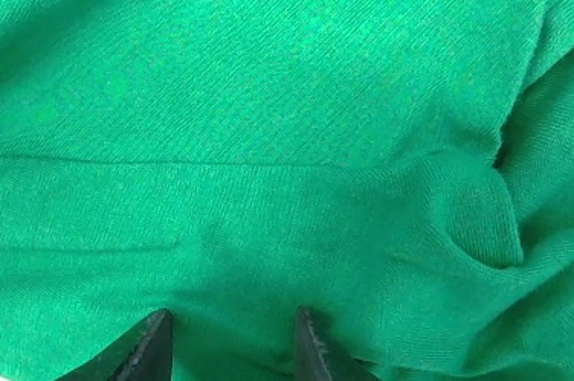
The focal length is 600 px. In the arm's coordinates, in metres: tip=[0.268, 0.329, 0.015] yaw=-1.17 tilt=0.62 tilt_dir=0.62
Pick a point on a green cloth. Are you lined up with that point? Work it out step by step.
Green cloth: pixel (240, 165)
Where the gripper would land if lowered straight down: (230, 327)
Error right in the picture ≈ 0.003 m
Error up in the picture ≈ 0.041 m
Picture right, in the arm's axes = (cos(yaw), sin(yaw)) = (cos(-1.17), sin(-1.17)) = (0.390, -0.921)
Picture up, in the arm's axes = (-sin(yaw), cos(yaw)) = (0.921, 0.390)
Move = error right × picture right + error up × picture up = 0.003 × (0.390, -0.921) + 0.041 × (0.921, 0.390) = (0.039, 0.013) m
New position = tip + move = (0.268, 0.329) + (0.039, 0.013) = (0.307, 0.342) m
Distance to move = √(0.039² + 0.013²) = 0.041 m
Lined up (within 0.02 m)? 0.041 ≥ 0.02, so no
